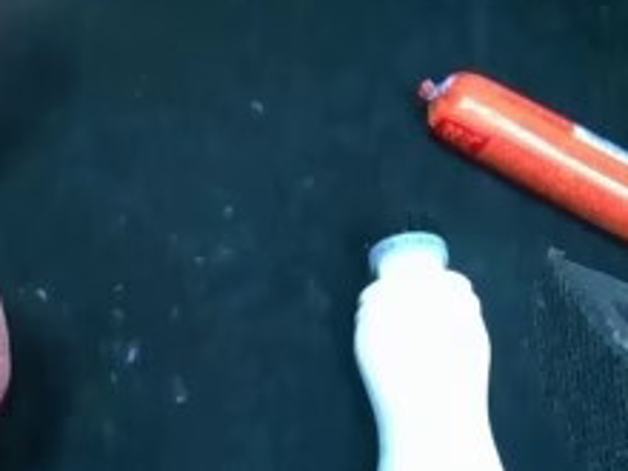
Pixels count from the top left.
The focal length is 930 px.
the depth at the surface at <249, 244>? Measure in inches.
13.1 inches
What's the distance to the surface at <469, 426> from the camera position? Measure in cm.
29.1 centimeters
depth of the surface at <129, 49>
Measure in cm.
35.9 centimeters
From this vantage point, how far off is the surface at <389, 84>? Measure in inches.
15.6 inches
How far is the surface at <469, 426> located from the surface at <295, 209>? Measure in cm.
10.3 centimeters
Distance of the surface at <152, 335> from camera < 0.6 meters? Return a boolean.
true
